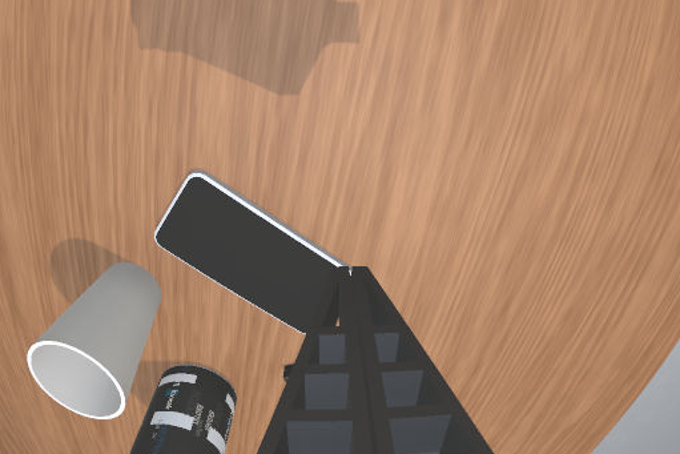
the cup L/R of the jaws ... Left
fingertip proximity the can or the phone ... The phone
the surface at (198, 120) gripper-relative location ... Left: 8.3 cm; up: 1.1 cm; forward: 16.5 cm
up/down move to align with the cup (tool frame) ... Down: 10.0 cm
fingers to the cup forward along the tool axis ... 8.3 cm
the surface at (634, 159) fingertip range ... 26.5 cm
